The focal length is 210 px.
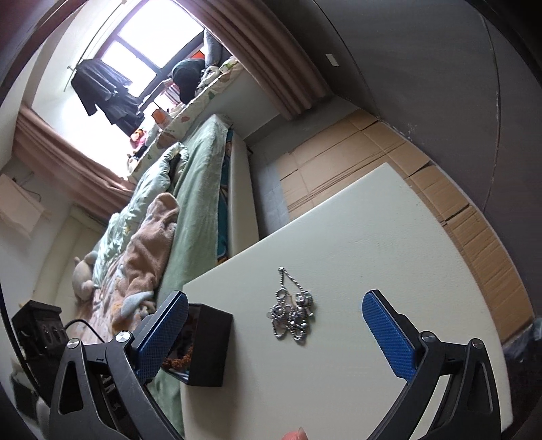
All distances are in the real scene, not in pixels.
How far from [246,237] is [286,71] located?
1.174 meters

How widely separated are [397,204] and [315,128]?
1217 millimetres

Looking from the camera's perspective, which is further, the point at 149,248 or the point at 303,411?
the point at 149,248

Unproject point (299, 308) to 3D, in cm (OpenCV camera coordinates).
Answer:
(2.9, 8.6, 22.6)

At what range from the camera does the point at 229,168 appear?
1.034 m

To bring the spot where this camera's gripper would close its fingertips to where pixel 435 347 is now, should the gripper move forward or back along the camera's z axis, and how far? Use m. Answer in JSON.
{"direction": "back", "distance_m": 0.076}

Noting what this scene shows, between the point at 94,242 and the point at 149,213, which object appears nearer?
the point at 149,213

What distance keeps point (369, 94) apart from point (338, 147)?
13.70 inches

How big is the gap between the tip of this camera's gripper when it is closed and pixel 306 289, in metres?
0.121

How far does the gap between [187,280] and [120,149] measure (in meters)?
2.352

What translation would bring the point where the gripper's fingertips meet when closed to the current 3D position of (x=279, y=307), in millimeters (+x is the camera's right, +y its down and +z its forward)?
(6, 52, 109)

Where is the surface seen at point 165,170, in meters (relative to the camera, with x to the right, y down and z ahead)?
(-0.491, -0.284, 0.823)

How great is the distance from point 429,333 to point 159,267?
570 mm

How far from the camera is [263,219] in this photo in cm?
109.4

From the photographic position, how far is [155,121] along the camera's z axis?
1.414m

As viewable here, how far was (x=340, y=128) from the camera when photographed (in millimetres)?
1090

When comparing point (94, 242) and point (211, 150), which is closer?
point (211, 150)

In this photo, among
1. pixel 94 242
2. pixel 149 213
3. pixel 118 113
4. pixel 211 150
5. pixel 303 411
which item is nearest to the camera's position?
pixel 303 411

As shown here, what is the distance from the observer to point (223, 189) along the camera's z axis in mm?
866

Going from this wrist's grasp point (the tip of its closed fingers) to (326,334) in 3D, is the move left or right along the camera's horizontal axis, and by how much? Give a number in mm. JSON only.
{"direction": "right", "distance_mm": 54}

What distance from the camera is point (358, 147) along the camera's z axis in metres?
0.927

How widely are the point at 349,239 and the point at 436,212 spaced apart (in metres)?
0.566

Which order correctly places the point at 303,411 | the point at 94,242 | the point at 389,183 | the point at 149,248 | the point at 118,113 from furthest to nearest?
the point at 94,242
the point at 118,113
the point at 149,248
the point at 389,183
the point at 303,411

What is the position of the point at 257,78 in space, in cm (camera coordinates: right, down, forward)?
(-11.4, -103.7, 111.6)

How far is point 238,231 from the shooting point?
2.460 feet

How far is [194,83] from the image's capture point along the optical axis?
1.395 metres

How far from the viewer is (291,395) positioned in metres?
0.177
